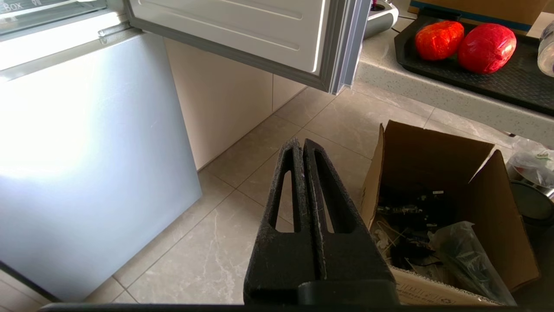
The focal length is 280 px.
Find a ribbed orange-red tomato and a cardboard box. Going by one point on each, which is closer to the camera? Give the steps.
Ribbed orange-red tomato: at (439, 37), depth ≈ 50.0 cm
Cardboard box: at (429, 158), depth ≈ 116.8 cm
Depths: 50.0 < 116.8
Closer: ribbed orange-red tomato
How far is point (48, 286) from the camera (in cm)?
87.3
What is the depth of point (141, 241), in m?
1.115
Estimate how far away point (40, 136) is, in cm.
67.2
